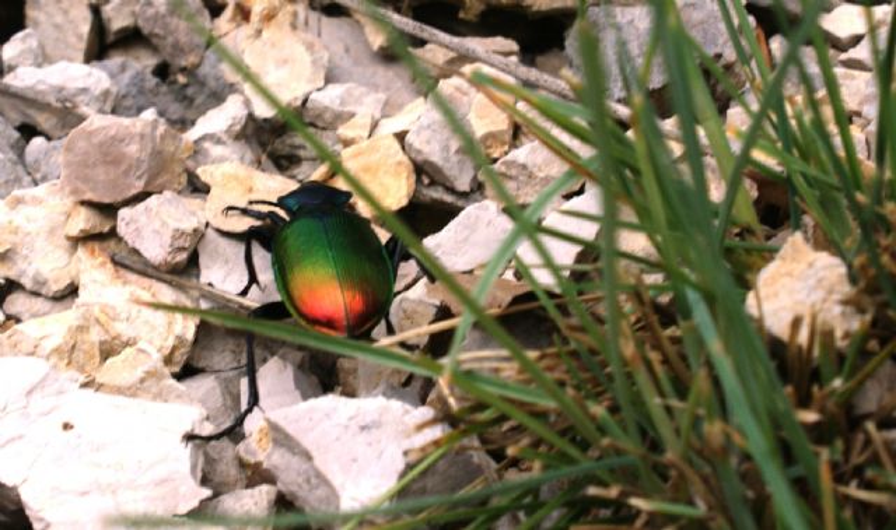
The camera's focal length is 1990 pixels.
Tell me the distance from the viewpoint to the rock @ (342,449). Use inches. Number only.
10.4
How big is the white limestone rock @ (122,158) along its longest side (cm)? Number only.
2.2
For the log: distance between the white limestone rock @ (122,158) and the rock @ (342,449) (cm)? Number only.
10.0
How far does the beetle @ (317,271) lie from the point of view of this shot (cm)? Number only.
31.1
